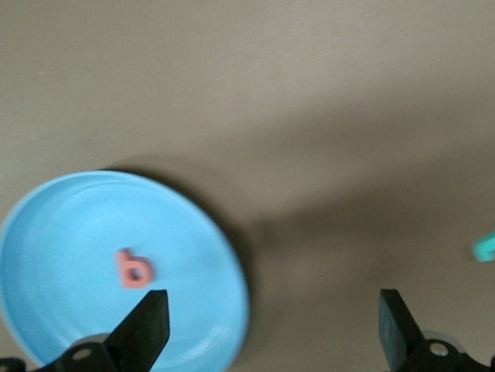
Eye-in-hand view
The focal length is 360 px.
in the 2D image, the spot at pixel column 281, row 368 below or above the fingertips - Below.
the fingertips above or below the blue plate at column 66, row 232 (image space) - Below.
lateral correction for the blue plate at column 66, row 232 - Left.
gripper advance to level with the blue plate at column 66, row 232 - 0.12 m.
